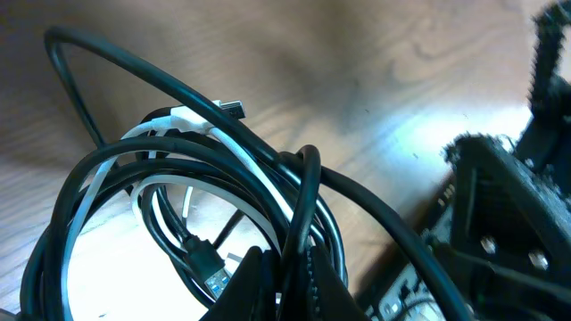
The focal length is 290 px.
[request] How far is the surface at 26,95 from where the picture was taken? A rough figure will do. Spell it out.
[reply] Six inches
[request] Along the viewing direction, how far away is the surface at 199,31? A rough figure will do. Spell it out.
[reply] Nine inches
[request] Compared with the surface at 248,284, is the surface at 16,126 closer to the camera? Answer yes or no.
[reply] No
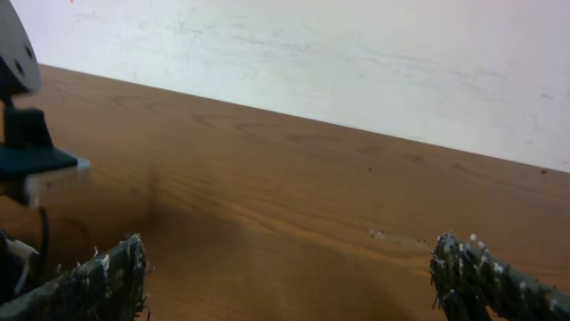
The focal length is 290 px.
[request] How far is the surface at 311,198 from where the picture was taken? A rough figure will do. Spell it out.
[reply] Fifteen inches
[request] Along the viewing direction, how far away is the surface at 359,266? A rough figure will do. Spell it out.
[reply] Twelve inches
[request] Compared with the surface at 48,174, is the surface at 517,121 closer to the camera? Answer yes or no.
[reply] No
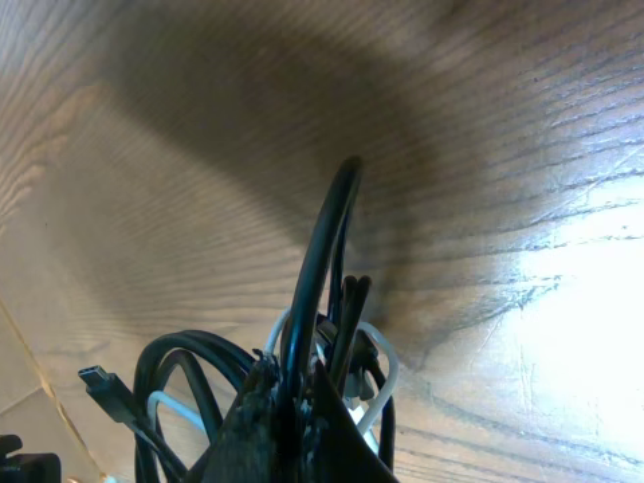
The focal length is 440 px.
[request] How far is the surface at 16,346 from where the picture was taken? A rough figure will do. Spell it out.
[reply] Twenty-nine inches
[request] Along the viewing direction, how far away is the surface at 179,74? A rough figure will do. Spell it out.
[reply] Nine inches
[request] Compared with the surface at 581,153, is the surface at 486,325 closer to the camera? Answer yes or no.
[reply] No
